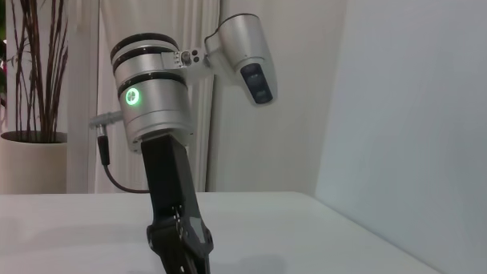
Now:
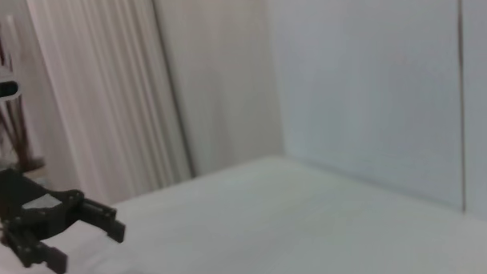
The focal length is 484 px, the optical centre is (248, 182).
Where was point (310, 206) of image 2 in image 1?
[335, 245]
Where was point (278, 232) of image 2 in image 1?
[297, 262]
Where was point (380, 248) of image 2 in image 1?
out of view
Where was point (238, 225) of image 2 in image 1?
[255, 244]
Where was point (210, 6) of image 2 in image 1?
[274, 28]
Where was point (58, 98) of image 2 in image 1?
[99, 78]
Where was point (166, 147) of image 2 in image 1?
[189, 155]
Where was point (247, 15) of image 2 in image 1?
[311, 45]
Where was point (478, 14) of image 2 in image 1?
out of view
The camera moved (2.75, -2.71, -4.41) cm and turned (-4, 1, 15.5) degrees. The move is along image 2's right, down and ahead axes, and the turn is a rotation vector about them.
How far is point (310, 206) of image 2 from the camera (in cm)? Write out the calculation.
In image 1: (335, 245)
Lens distortion: small
Corrected for the turn = (335, 245) rotated by (4, -1, -15.5) degrees = (335, 187)
Parallax in x = 335 − 310 = 25 px
Pixels from centre = 335 − 248 = 87 px
Depth = (focal length × move right − pixels from centre × move ahead) ÷ parallax = (484 × 2.75 − 87 × (-4.41)) ÷ 25 = (1331 − (-383.67)) ÷ 25 = 1714.67 ÷ 25 = 68.6 cm
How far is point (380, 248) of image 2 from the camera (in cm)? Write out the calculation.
In image 1: out of view, so can't triangulate
Estimated depth ≈ 52.9 cm
